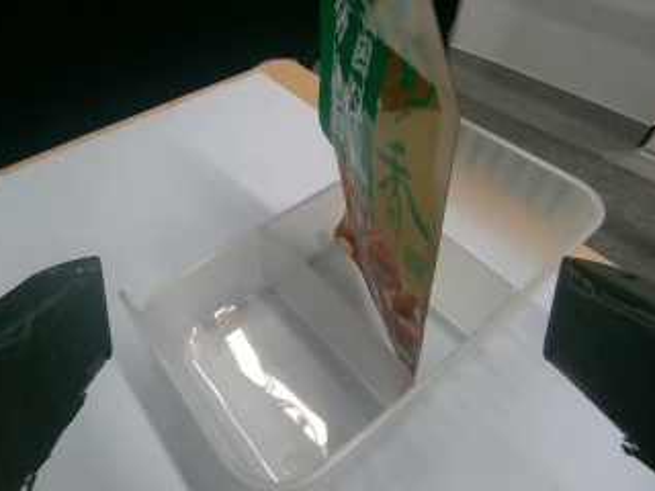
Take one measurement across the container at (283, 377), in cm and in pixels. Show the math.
Real span: about 28.1 cm
Edge pixels: (154, 424), (595, 195)
Span in pixels = sqrt((595 - 154)^2 + (424 - 195)^2) = 497 px
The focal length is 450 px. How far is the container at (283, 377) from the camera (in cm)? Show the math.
Depth = focal length * real span / span in pixels = 450 * 28.1 / 497 = 25.4 cm
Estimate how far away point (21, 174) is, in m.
0.418
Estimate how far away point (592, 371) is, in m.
0.075
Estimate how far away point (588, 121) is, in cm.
145.8
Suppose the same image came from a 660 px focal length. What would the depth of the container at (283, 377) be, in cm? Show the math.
Depth = focal length * real span / span in pixels = 660 * 28.1 / 497 = 37.3 cm
